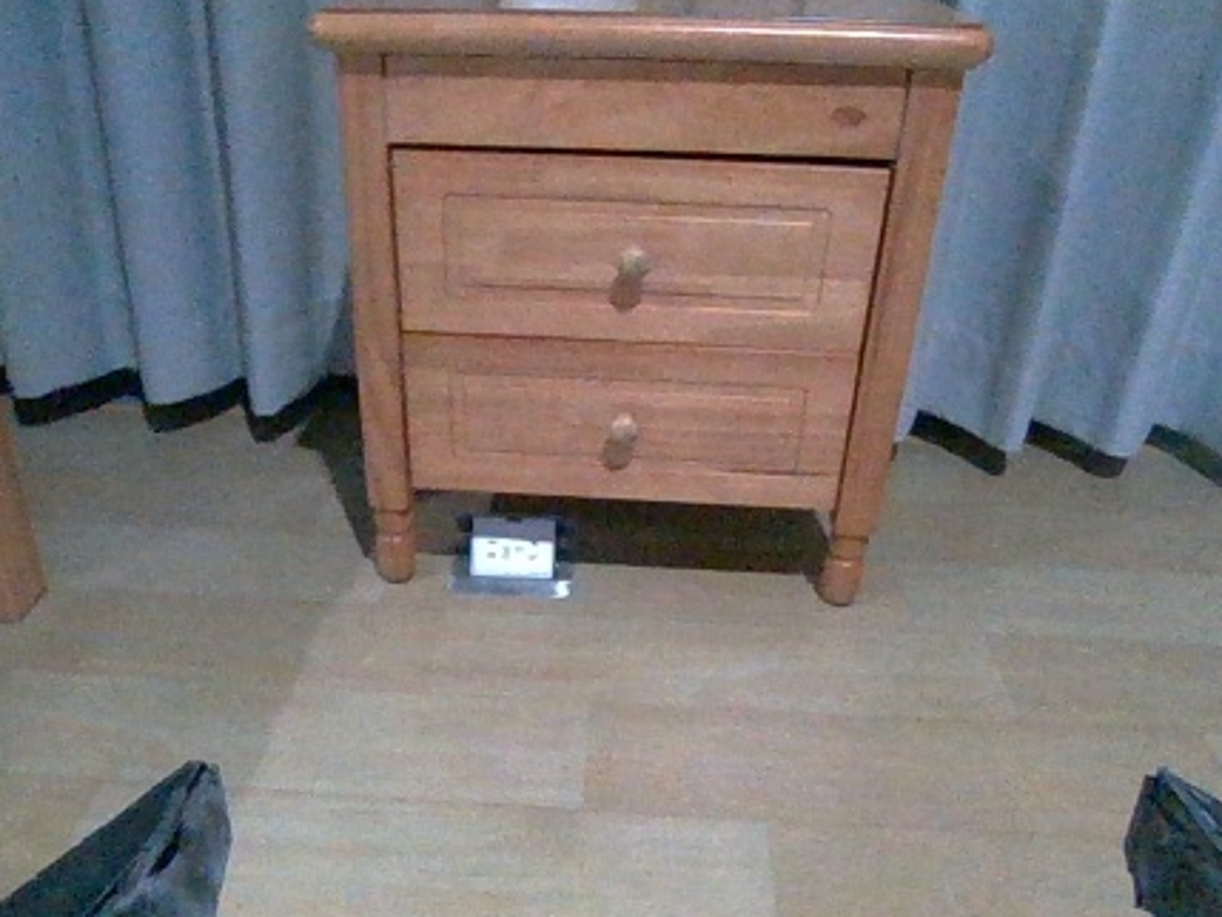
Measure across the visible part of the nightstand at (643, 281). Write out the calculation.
Actual span ≈ 44.5 cm
Edge pixels: (353, 267), (919, 296)
Span in the image = √((919 − 353)² + (296 − 267)²) = 567 px
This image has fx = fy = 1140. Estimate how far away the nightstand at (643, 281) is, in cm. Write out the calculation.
Depth = focal length × actual span ÷ span in the image = 1140 × 44.5 ÷ 567 = 89.5 cm
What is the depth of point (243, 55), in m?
1.065
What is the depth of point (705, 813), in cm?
83.4
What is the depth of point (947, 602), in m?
1.090
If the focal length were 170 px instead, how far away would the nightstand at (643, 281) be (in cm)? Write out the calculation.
Depth = focal length × actual span ÷ span in the image = 170 × 44.5 ÷ 567 = 13.3 cm
